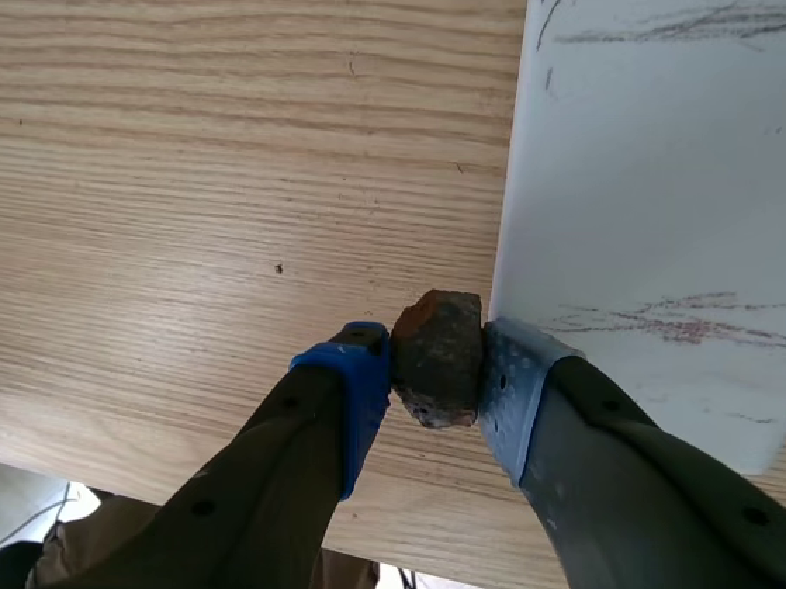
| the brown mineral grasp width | 2 cm |
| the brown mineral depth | 12 cm |
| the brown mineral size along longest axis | 3 cm |
